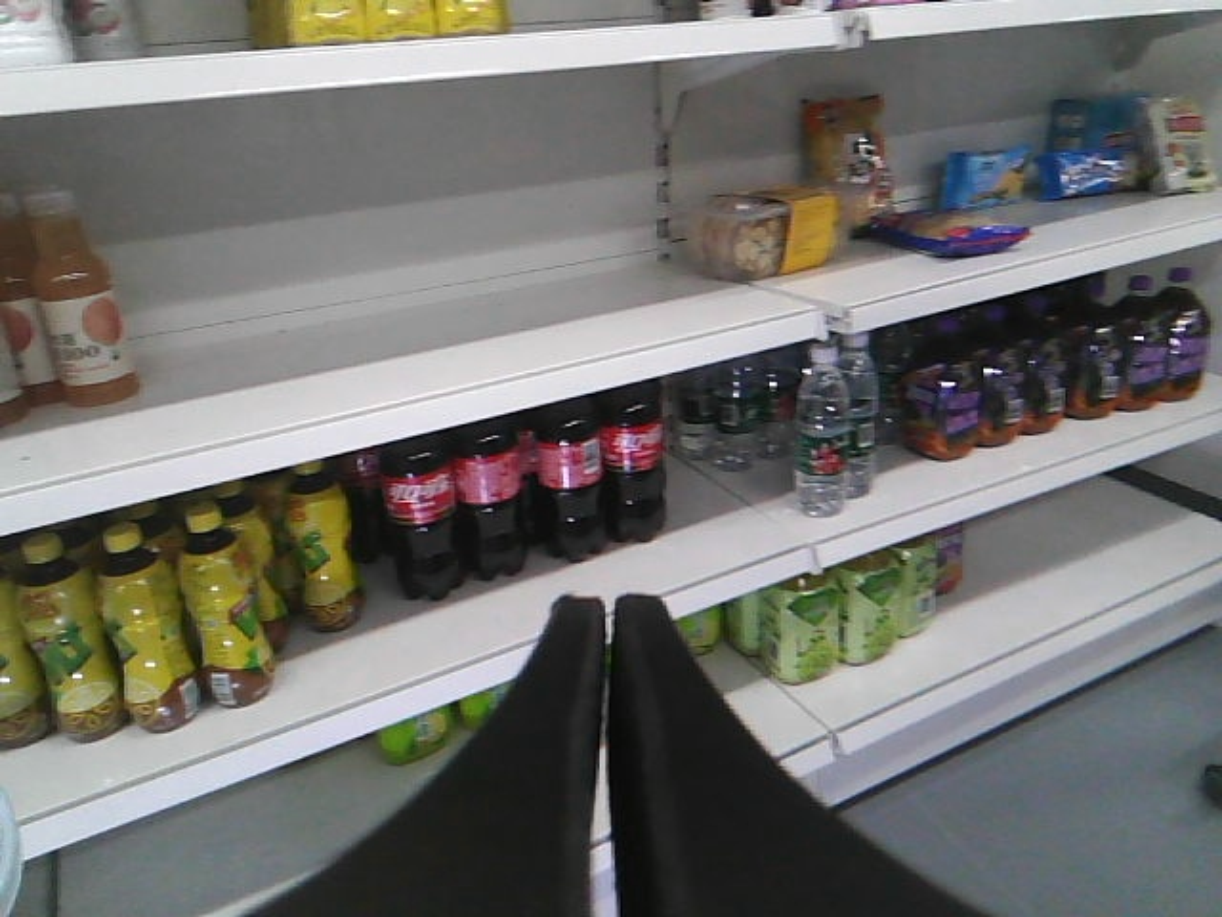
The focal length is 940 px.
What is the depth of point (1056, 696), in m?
1.46
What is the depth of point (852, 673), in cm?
130.0
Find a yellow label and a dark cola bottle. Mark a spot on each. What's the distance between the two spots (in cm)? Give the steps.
Yellow label: at (218, 581), depth ≈ 87.4 cm
Dark cola bottle: at (417, 476), depth ≈ 101.4 cm
Gap across the image ≈ 17.8 cm
Depth gap = 101.4 - 87.4 = 14.0 cm
Distance = √(gap across the image² + depth gap²) = √(17.8² + 14.0²) = 22.6 cm
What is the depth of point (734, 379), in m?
1.30
